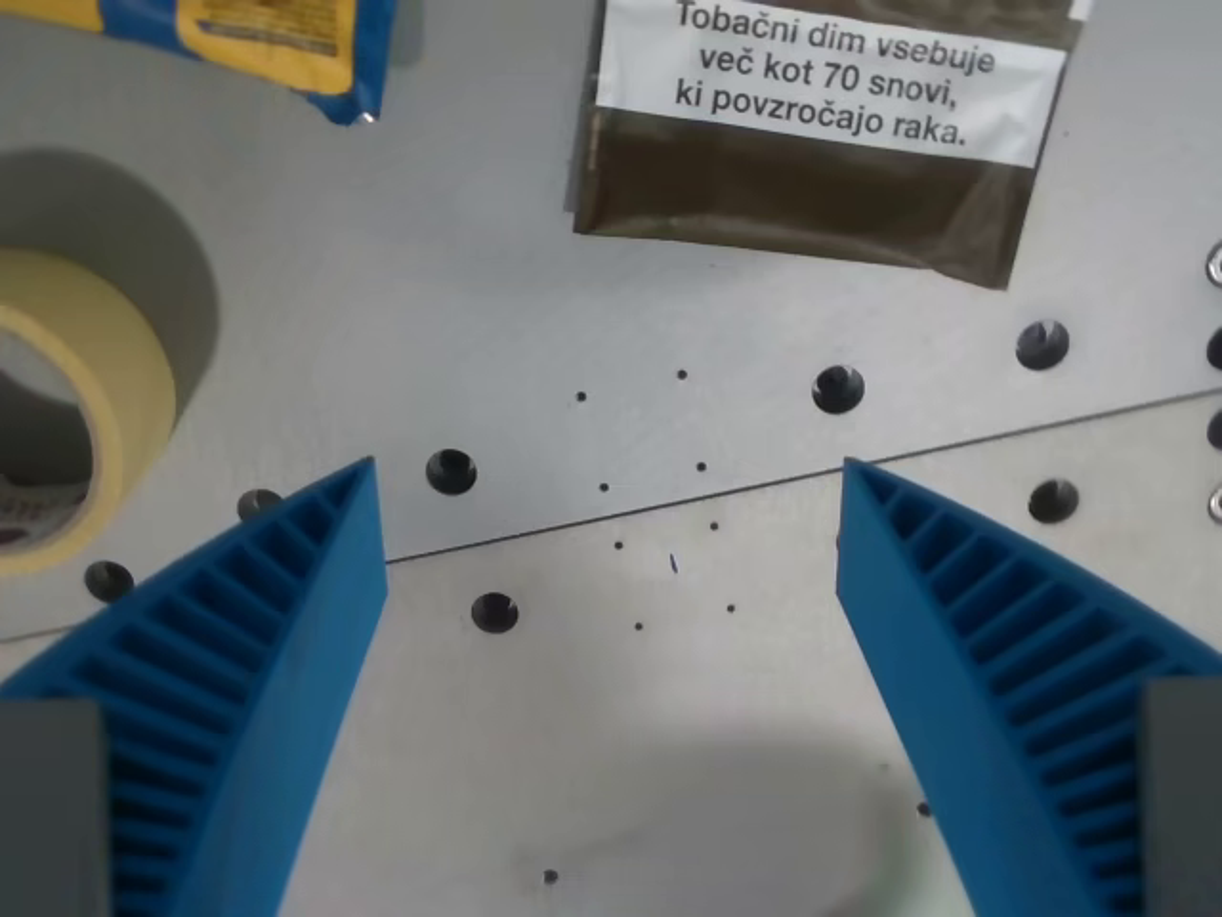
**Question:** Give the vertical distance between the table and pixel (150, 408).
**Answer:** Its height is 2.2 centimeters.

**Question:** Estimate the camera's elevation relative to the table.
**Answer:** It's 37.6 centimeters up.

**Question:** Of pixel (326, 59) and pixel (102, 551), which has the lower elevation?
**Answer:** Pixel (102, 551) is lower.

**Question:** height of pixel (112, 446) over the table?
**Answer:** Its height is 5.1 centimeters.

